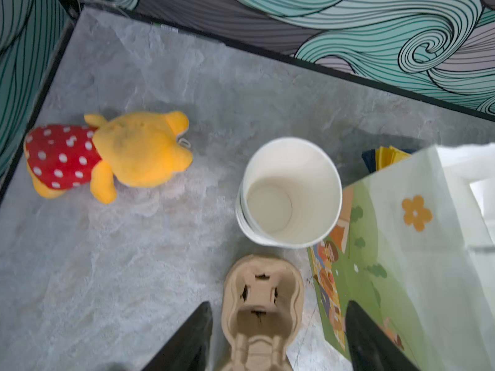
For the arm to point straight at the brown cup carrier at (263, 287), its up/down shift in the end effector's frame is 6.8 inches down.
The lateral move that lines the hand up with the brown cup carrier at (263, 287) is 0.8 inches left.
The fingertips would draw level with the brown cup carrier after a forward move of 6.1 inches.
